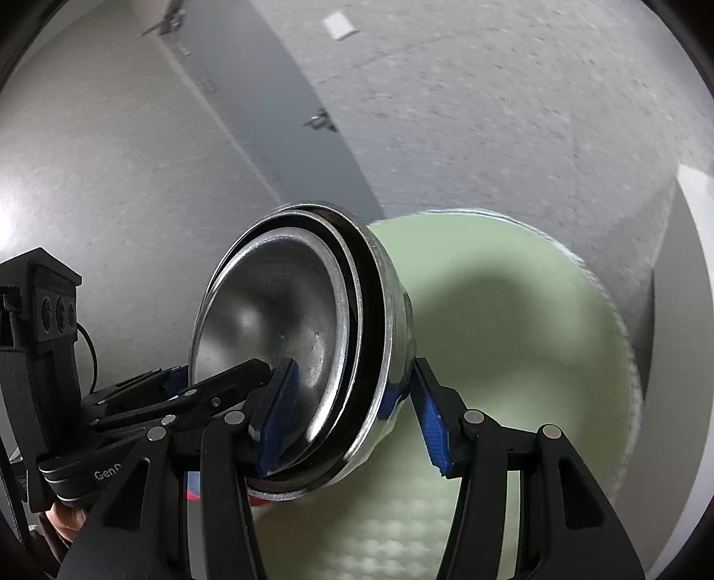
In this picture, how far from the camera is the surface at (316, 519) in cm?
22.7
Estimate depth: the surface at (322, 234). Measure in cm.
12.5
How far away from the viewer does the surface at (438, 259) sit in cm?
37.5
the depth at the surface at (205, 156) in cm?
142.8
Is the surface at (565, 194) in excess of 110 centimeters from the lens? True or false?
False
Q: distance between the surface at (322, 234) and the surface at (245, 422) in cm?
8.7
